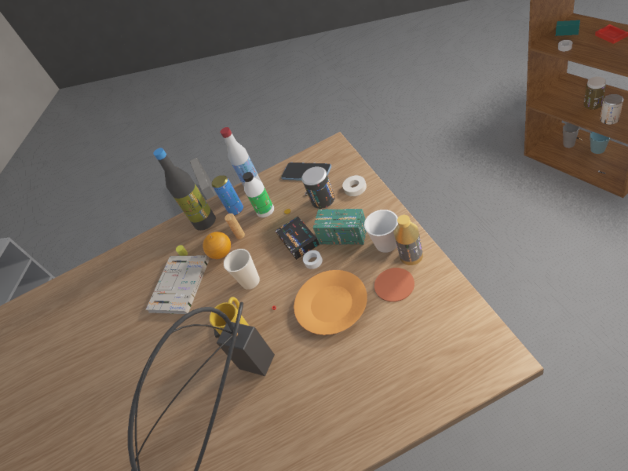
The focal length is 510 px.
the plate seen at (330, 302) depth (from camera)	4 ft.
the cup seen at (246, 273) compared to the bottle seen at (238, 156), nearer	The cup.
extra depth of the spot at pixel (484, 288) over the spot at pixel (213, 218)	2 ft.
camera range to the spot at pixel (373, 454)	3 ft.
camera proximity the spot at pixel (286, 348) vs the spot at pixel (379, 167)	The spot at pixel (286, 348).
the spot at pixel (316, 266) depth value	5 ft.
the spot at pixel (281, 277) z distance from camera	5 ft.
the bottle seen at (238, 156) ↔ the plate seen at (330, 302) distance	2 ft.
